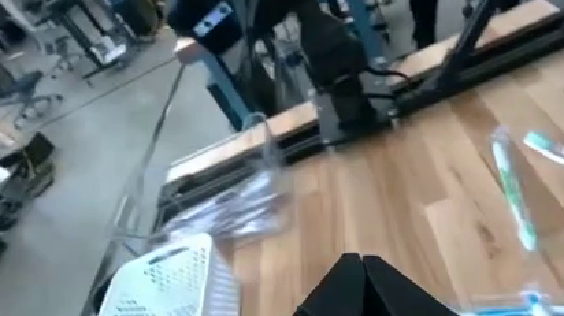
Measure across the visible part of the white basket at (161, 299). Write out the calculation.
True span ≈ 16.5 cm
Edge pixels: (106, 299), (238, 299)
Span in the image = 238 - 106 = 132 px
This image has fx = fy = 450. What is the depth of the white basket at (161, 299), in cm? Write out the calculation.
Distance = focal length * true span / span in the image = 450 * 16.5 / 132 = 56.2 cm
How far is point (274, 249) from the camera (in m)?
0.598
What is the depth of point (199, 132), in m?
3.212
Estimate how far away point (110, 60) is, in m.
5.682
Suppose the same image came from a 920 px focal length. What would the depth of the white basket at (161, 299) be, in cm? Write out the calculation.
Distance = focal length * true span / span in the image = 920 * 16.5 / 132 = 115.0 cm
